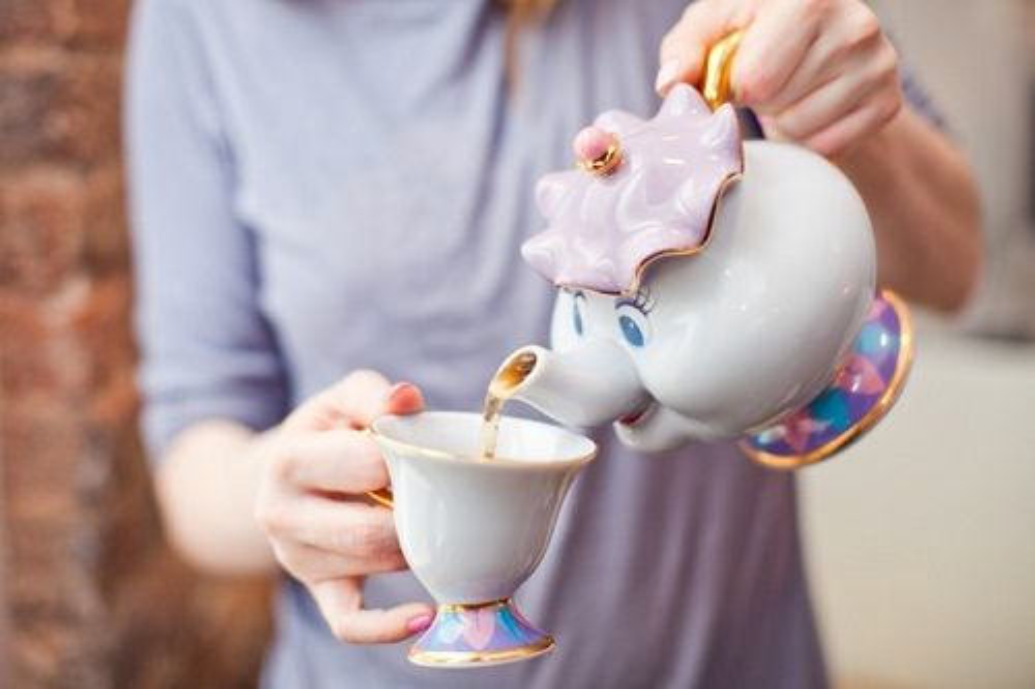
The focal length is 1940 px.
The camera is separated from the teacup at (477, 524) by 636 mm.
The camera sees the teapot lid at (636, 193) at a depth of 630 mm.
